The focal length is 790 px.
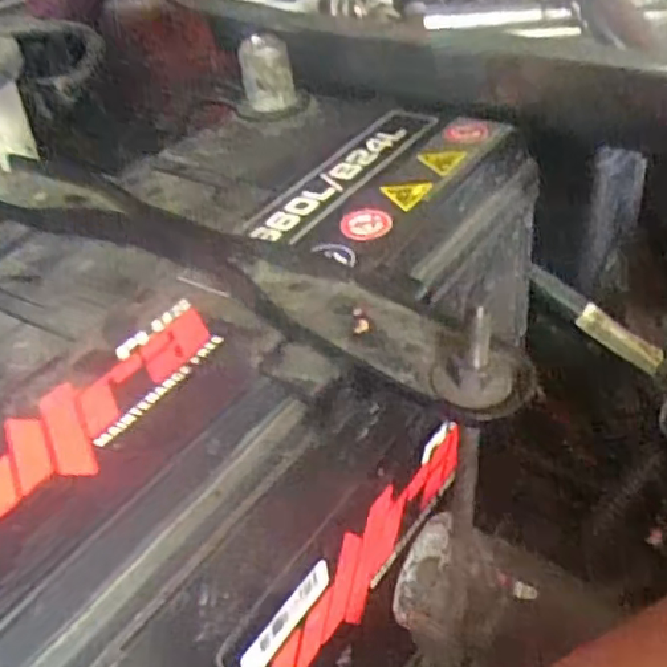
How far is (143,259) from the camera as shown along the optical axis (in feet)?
0.74

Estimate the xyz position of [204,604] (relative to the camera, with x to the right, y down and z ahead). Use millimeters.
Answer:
(-30, 63, 182)

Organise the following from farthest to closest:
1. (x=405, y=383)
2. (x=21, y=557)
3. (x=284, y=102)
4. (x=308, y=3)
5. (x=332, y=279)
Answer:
(x=308, y=3)
(x=284, y=102)
(x=332, y=279)
(x=405, y=383)
(x=21, y=557)

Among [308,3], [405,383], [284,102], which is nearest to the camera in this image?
[405,383]

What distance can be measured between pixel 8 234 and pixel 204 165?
0.07 m

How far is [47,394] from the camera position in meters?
0.18

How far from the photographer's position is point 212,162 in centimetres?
27.6

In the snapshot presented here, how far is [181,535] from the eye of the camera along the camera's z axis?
0.17 meters

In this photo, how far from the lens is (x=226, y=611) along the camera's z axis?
0.626ft

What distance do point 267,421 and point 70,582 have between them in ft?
0.18

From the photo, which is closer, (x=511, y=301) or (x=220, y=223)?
(x=220, y=223)

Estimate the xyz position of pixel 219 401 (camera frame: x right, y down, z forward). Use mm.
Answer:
(-26, 15, 178)

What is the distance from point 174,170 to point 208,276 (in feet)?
0.24

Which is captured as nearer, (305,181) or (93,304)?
(93,304)

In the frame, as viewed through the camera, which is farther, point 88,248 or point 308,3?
point 308,3

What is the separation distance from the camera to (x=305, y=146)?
0.28 meters

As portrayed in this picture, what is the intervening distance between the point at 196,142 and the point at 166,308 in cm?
10.2

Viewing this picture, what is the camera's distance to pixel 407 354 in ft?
0.60

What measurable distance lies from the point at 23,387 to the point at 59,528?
4.7 centimetres

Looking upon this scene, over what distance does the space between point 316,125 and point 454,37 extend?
0.09 meters

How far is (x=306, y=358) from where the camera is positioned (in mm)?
184

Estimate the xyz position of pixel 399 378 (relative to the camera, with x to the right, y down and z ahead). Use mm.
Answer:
(15, 10, 177)

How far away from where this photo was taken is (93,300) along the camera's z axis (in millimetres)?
214
